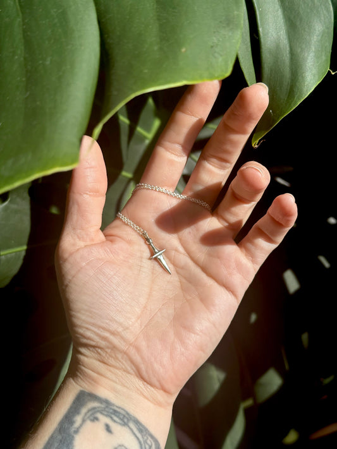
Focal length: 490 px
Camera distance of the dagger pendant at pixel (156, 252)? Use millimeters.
300 millimeters
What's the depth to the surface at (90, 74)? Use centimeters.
19.2 centimeters
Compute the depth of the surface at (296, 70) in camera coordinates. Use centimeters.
23.6 centimeters
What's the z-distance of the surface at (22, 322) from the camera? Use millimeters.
327 millimeters
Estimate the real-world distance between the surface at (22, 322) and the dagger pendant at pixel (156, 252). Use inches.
4.1 inches
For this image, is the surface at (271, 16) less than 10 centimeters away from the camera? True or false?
false
